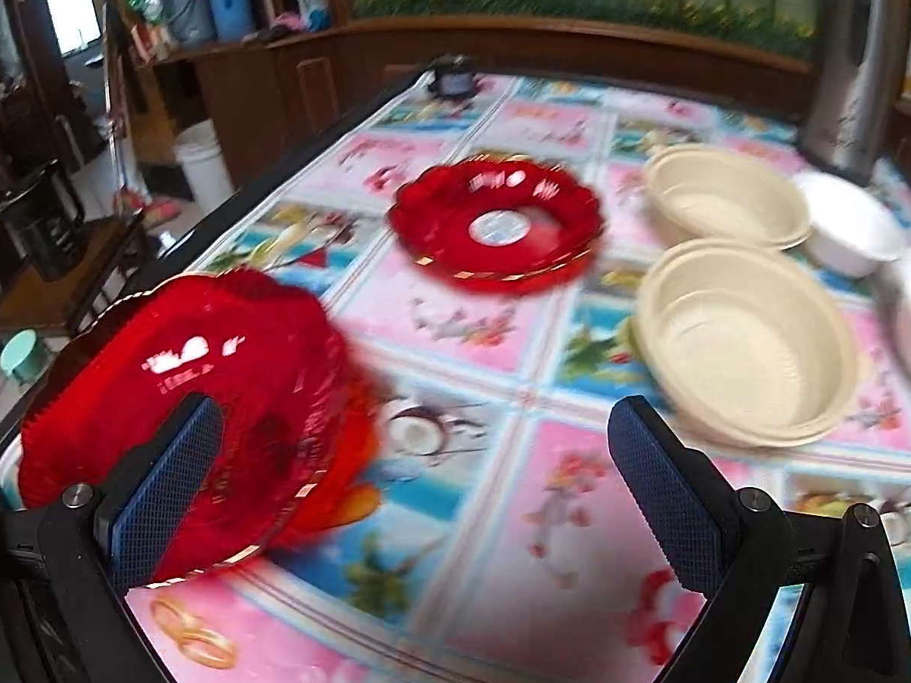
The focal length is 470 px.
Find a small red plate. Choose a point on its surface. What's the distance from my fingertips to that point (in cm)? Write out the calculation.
Where the fingertips would meet: at (419, 401), depth: about 12.9 cm
Small red plate: at (497, 221), depth: about 36.4 cm
Forward = object depth - fingertip depth = 36.4 - 12.9 = 23.5 cm
Right of the fingertips: about 6.4 cm
Down from the fingertips: about -7.7 cm
Straight-line distance = sqrt(forward^2 + right^2 + down^2) = sqrt(23.5^2 + 6.4^2 + (-7.7)^2) = 25.5 cm
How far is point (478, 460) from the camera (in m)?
0.214
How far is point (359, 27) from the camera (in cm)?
133.0
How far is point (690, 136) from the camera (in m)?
0.468
